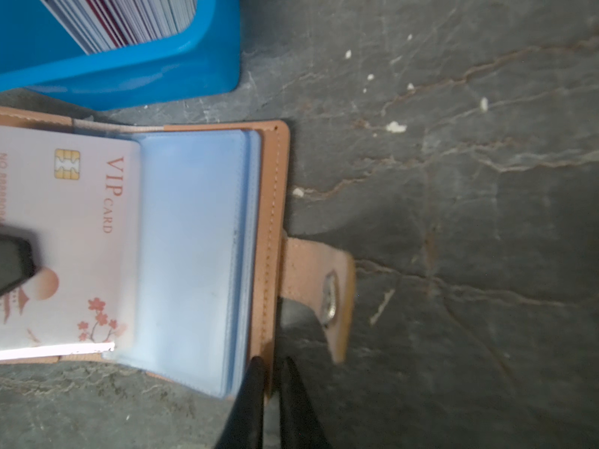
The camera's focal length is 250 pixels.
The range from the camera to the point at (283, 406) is 7.6cm.
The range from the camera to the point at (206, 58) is 7.9cm.
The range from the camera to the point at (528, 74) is 8.8cm.
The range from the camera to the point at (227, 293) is 9.4cm.
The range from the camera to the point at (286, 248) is 9.8cm.
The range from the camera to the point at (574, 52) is 8.6cm.
